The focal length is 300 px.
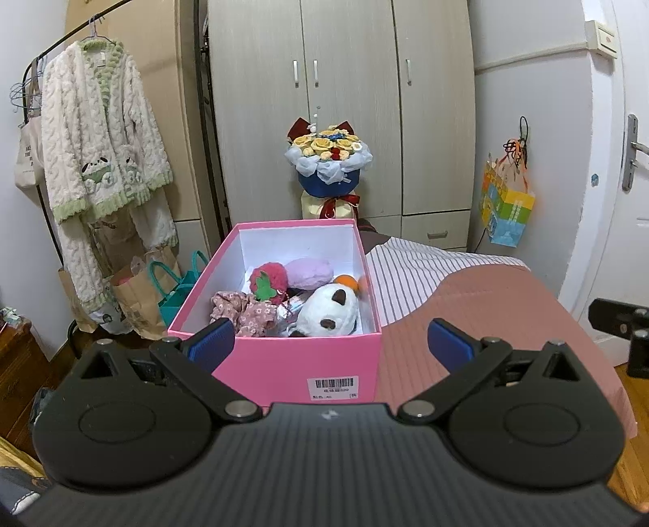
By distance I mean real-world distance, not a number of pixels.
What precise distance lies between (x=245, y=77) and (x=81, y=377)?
3.761 feet

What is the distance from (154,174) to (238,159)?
0.346 meters

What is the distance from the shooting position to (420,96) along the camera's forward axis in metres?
1.045

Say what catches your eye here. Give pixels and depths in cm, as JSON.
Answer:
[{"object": "pink box", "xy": [284, 357], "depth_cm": 26.3}]

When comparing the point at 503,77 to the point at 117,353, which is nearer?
the point at 117,353

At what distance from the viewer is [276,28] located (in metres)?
0.887

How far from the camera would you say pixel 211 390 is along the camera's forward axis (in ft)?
0.217

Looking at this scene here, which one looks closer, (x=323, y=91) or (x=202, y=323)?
(x=202, y=323)

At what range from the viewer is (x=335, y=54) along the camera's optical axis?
95.5cm

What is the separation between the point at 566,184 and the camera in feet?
2.105

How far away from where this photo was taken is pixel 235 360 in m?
0.267

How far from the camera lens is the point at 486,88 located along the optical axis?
3.330ft

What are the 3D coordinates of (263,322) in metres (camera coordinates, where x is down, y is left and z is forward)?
(0.084, 0.074, 0.342)

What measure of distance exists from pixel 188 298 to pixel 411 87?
1106 mm

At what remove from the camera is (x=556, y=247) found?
71.3 centimetres

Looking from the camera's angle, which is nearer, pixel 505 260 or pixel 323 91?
pixel 505 260

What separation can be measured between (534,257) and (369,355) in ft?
2.828

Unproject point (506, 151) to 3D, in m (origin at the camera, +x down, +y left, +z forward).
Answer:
(-0.332, -0.604, 0.855)
